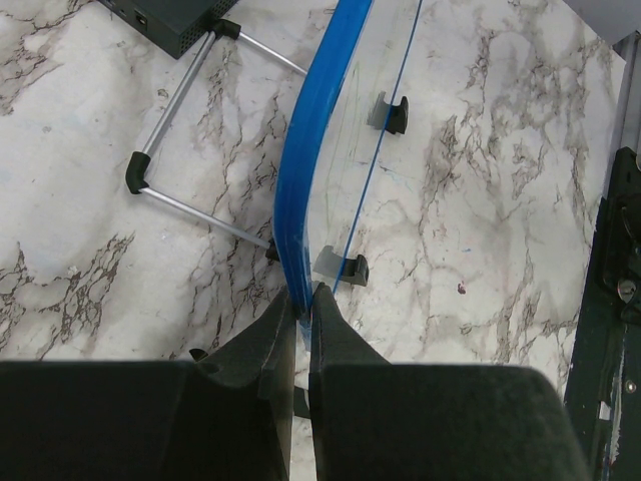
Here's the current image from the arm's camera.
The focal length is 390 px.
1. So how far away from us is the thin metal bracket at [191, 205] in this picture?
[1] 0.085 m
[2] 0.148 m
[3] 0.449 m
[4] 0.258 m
[4] 0.258 m
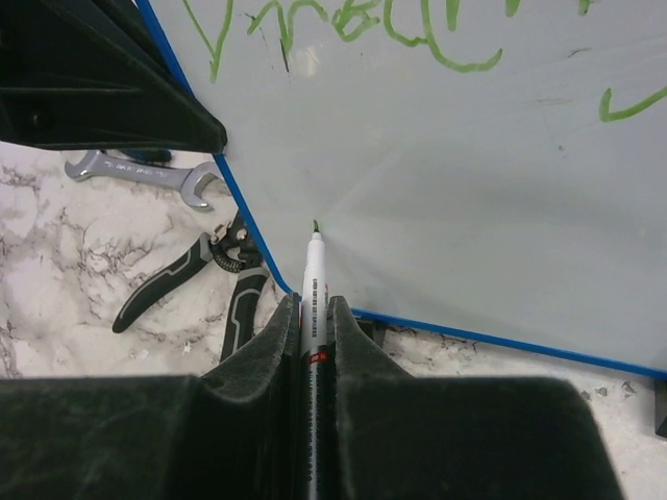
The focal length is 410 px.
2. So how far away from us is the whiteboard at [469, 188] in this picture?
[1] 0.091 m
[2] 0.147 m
[2] 0.147 m
